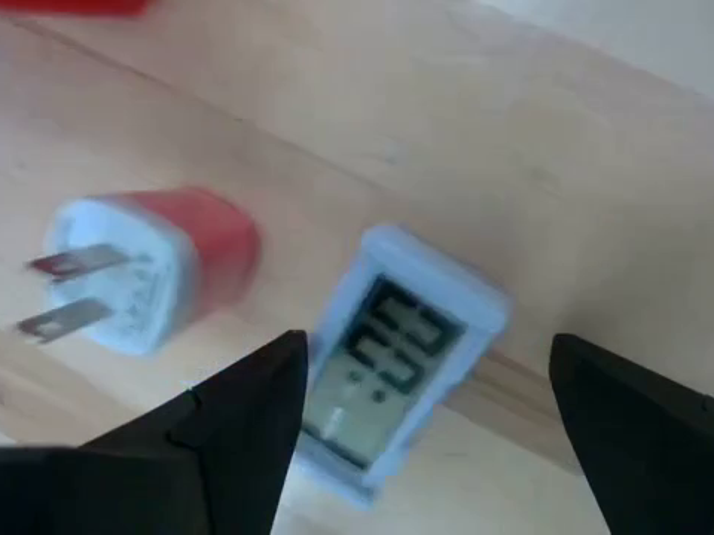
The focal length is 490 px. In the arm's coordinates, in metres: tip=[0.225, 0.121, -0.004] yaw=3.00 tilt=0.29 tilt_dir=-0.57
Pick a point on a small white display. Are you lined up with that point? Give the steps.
Small white display: pixel (393, 364)
Where the gripper would land: (431, 352)
Error right in the picture ≈ -0.008 m
Error up in the picture ≈ -0.002 m
Picture right, in the arm's axes = (cos(yaw), sin(yaw)) = (cos(3.00), sin(3.00)) = (-0.990, 0.141)
Picture up, in the arm's axes = (-sin(yaw), cos(yaw)) = (-0.141, -0.990)
Move = error right × picture right + error up × picture up = -0.008 × (-0.990, 0.141) + (-0.002) × (-0.141, -0.990) = (0.008, 0.001) m
Goal = tip + move = (0.225, 0.121) + (0.008, 0.001) = (0.233, 0.122) m
Distance to move = √(0.008² + 0.001²) = 0.008 m
Lined up (within 0.02 m)? 0.008 < 0.02, so yes
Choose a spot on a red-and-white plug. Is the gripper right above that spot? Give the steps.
Red-and-white plug: pixel (148, 286)
Where the gripper would land: (431, 352)
Error right in the picture ≈ -0.052 m
Error up in the picture ≈ 0.019 m
Picture right, in the arm's axes = (cos(yaw), sin(yaw)) = (cos(3.00), sin(3.00)) = (-0.990, 0.141)
Picture up, in the arm's axes = (-sin(yaw), cos(yaw)) = (-0.141, -0.990)
Move = error right × picture right + error up × picture up = -0.052 × (-0.990, 0.141) + 0.019 × (-0.141, -0.990) = (0.049, -0.026) m
Goal = tip + move = (0.225, 0.121) + (0.049, -0.026) = (0.274, 0.095) m
Distance to move = √(0.049² + (-0.026)²) = 0.055 m
Lined up (within 0.02 m)? 0.055 ≥ 0.02, so no
